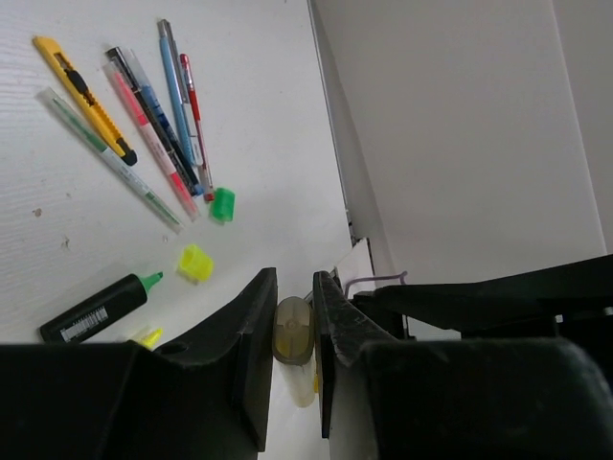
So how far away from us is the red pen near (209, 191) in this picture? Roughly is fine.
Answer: about 16 inches
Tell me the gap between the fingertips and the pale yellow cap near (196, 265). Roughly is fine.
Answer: about 9 inches
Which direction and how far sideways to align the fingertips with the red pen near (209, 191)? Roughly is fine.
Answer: 4 inches left
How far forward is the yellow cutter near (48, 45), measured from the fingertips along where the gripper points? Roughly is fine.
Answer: about 7 inches
